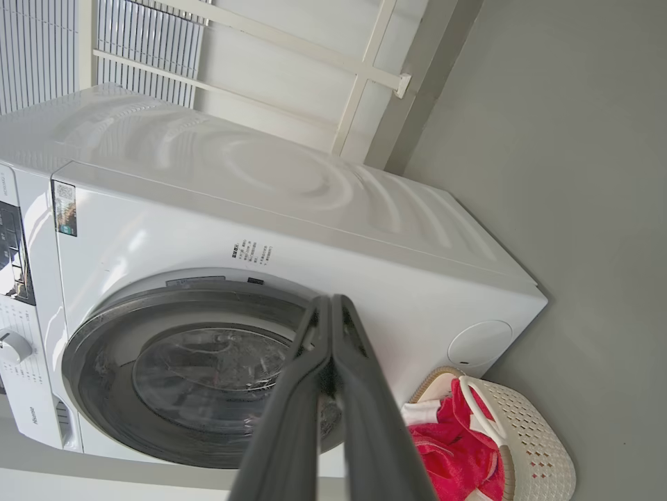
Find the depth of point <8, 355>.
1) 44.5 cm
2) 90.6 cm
1
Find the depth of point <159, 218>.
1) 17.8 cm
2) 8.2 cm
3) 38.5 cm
3
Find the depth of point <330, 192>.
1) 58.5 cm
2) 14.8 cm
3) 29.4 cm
1
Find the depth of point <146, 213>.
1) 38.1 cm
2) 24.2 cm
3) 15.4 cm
1
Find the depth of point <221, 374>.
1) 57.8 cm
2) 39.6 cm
1
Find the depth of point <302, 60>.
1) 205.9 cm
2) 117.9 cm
2
